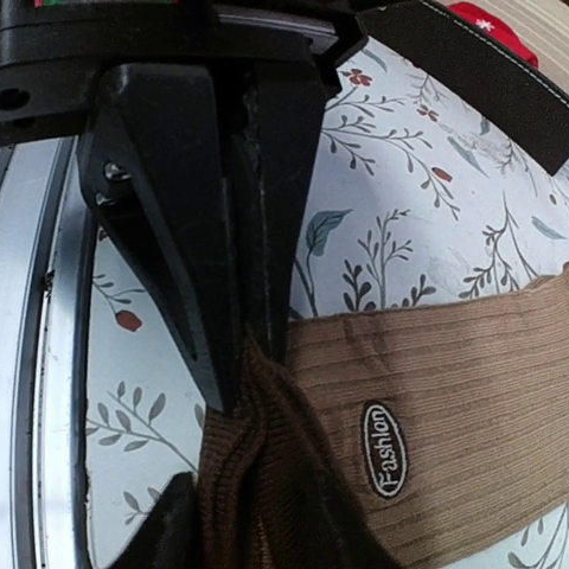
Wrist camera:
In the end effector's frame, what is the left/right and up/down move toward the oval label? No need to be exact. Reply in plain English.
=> To line the gripper up with the oval label, it should move 38 millimeters right and 1 millimeter up.
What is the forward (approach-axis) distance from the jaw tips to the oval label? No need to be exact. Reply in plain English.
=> Counting only the direction the gripper points, the oval label is ahead of the jaw tips by 12 millimeters.
